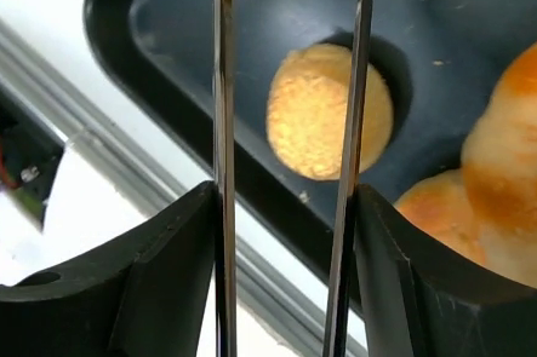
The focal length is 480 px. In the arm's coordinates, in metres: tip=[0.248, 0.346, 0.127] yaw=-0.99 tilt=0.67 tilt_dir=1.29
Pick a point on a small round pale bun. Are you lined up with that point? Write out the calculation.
Small round pale bun: pixel (310, 85)
Going straight down, the gripper lands at: (371, 117)
Offset right in the image: about -0.026 m
Offset up in the image: about 0.013 m
Image right, in the arm's axes = (cos(yaw), sin(yaw)) = (cos(-0.99), sin(-0.99)) = (0.549, -0.836)
Image up, in the arm's axes = (-sin(yaw), cos(yaw)) = (0.836, 0.549)
Move = offset right * image right + offset up * image up = -0.026 * (0.549, -0.836) + 0.013 * (0.836, 0.549) = (-0.003, 0.029) m
Target = tip + move = (0.248, 0.346) + (-0.003, 0.029) = (0.245, 0.375) m
Length of the move = sqrt((-0.003)^2 + 0.029^2) = 0.029 m
Lined up (within 0.02 m)? 0.029 >= 0.02, so no
